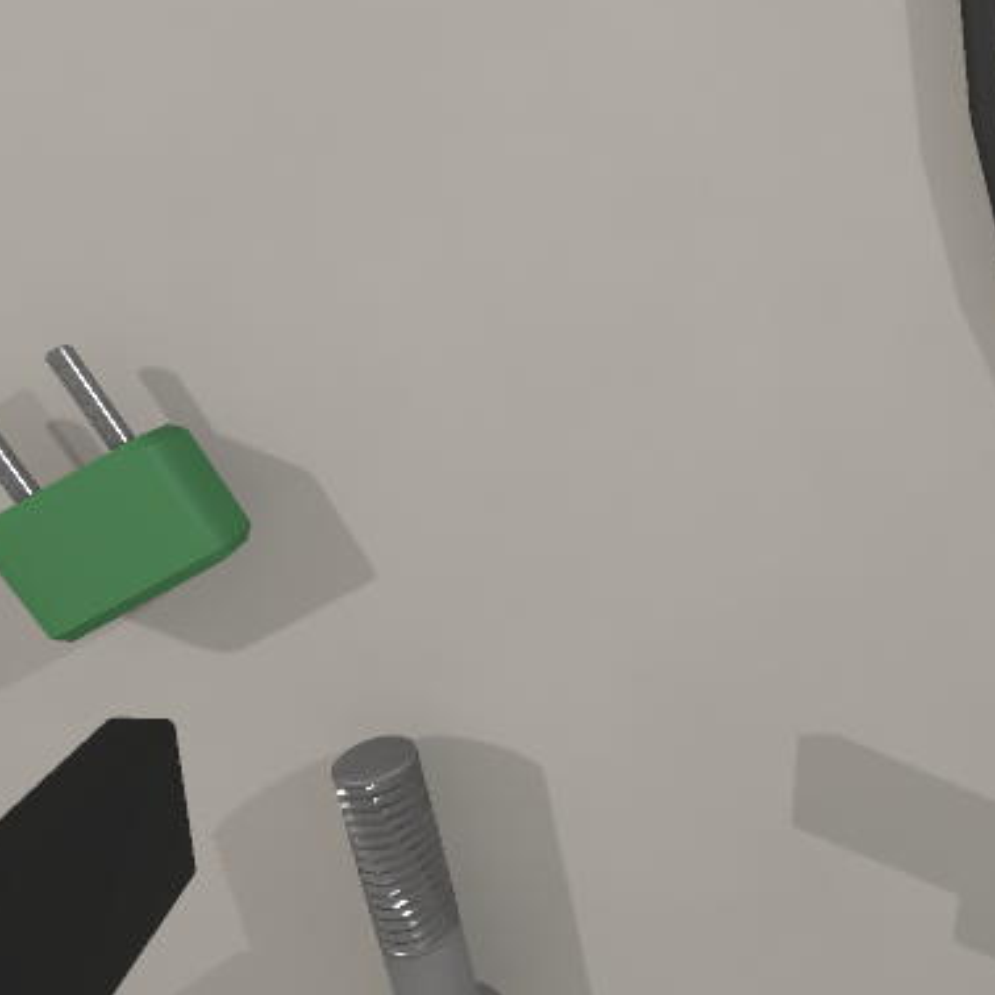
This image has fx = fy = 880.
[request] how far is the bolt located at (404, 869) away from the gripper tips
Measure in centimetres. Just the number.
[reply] 7.8
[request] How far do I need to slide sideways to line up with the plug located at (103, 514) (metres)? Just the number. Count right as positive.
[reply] -0.082
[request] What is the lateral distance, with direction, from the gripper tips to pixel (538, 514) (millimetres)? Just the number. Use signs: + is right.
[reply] -14
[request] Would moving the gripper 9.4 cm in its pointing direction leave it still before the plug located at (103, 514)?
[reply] No.
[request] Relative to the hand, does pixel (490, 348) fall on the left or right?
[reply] left
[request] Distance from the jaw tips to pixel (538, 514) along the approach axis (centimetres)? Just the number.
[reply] 6.9
